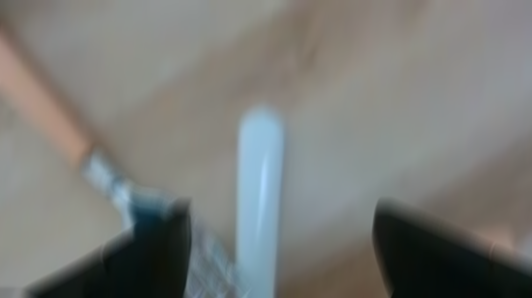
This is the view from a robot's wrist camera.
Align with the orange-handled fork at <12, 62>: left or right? Left.
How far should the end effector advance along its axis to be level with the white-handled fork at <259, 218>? 33 mm.
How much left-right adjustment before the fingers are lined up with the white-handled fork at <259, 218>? 6 mm left.
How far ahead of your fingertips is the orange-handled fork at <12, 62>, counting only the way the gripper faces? 79 mm.
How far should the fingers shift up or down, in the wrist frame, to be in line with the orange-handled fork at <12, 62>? 38 mm up.
